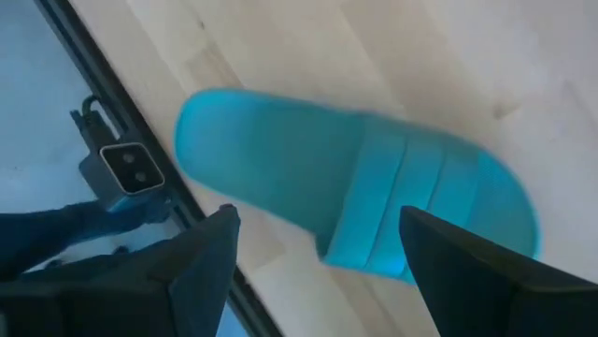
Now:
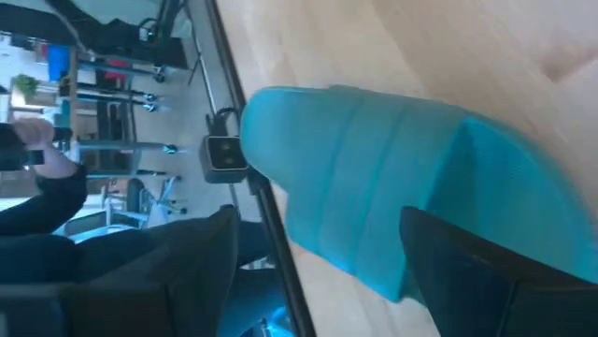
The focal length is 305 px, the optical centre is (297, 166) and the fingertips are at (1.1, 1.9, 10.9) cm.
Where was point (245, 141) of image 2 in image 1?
[180, 153]
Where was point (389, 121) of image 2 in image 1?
[438, 154]
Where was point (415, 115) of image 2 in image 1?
[455, 150]
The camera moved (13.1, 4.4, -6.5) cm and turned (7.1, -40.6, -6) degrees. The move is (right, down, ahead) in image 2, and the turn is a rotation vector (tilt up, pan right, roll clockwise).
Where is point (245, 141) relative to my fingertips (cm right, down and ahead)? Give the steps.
Same point in image 1: (180, 153)
Lens distortion: small
Corrected for the turn = (180, 153) rotated by (-7.1, 40.6, 6) degrees = (405, 192)
Disparity in x = 405 - 245 = 160 px
Pixels from centre = 405 - 297 = 108 px
Depth = (focal length * move right - pixels from centre * move ahead) / disparity = (305 * 13.1 - 108 * (-6.5)) / 160 = (3995.5 - (-702)) / 160 = 4697.5 / 160 = 29.4 cm
Right of the camera = (x - centre x) * depth / focal length = (245 - 297) * 29.4 / 305 = -5.0 cm
Down from the camera = (y - centre y) * depth / focal length = (141 - 166) * 29.4 / 305 = -2.4 cm
Offset = (right, down, depth) - fingertips = (-5.0, -2.4, 29.4) - (1.1, 1.9, 10.9) = (-6.1, -4.3, 18.5) cm
Between the fingers? no
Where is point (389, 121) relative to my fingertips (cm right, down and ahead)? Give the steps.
Same point in image 1: (438, 154)
Lens distortion: small
Corrected for the turn = (438, 154) rotated by (-7.1, 40.6, 6) degrees = (967, 257)
Disparity in x = 967 - 389 = 578 px
Pixels from centre = 967 - 297 = 670 px
Depth = (focal length * move right - pixels from centre * move ahead) / disparity = (305 * 13.1 - 670 * (-6.5)) / 578 = (3995.5 - (-4355)) / 578 = 8350.5 / 578 = 14.4 cm
Right of the camera = (x - centre x) * depth / focal length = (389 - 297) * 14.4 / 305 = 4.3 cm
Down from the camera = (y - centre y) * depth / focal length = (121 - 166) * 14.4 / 305 = -2.1 cm
Offset = (right, down, depth) - fingertips = (4.3, -2.1, 14.4) - (1.1, 1.9, 10.9) = (3.2, -4.0, 3.5) cm
Between the fingers? no
